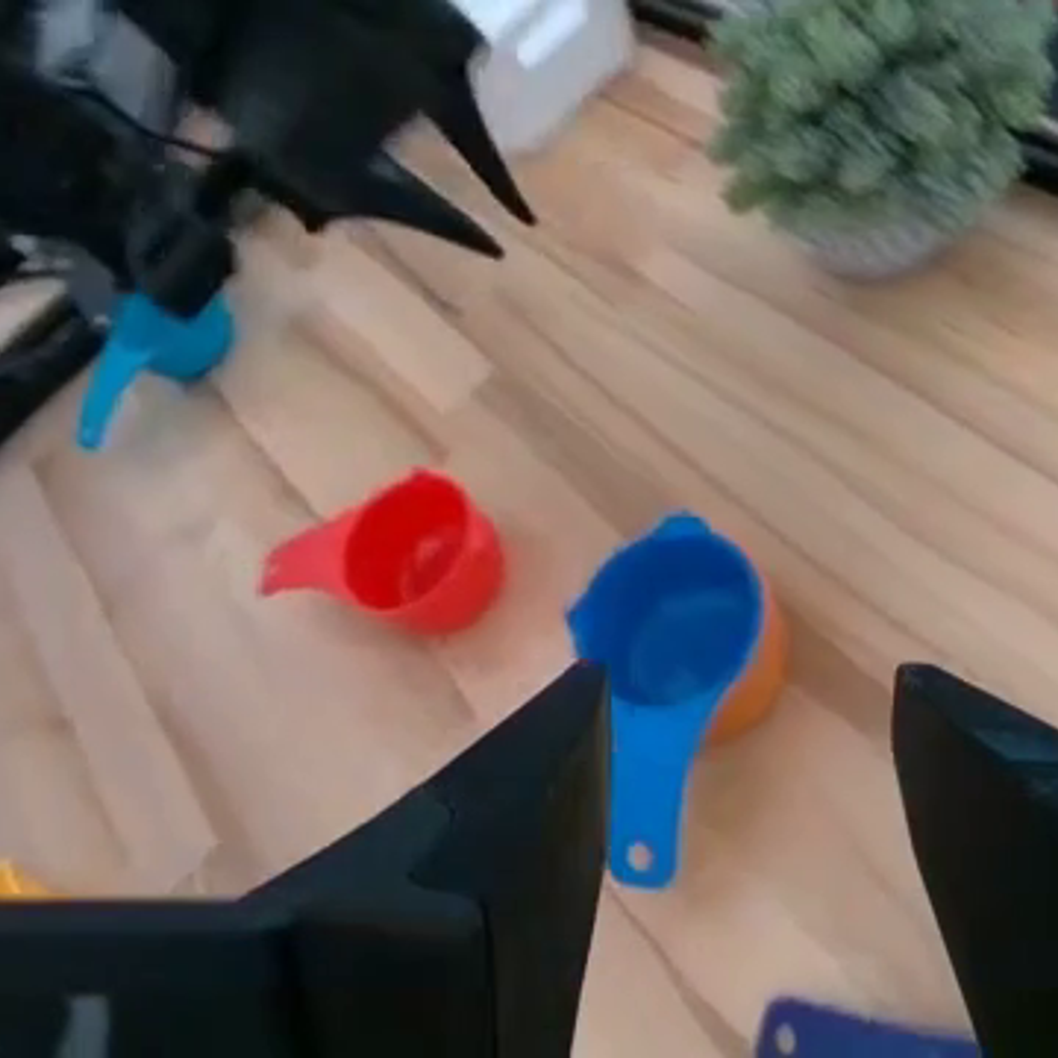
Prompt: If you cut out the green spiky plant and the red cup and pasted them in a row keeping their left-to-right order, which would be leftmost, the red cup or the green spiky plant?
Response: the red cup

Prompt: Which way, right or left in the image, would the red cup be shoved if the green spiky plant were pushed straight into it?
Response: left

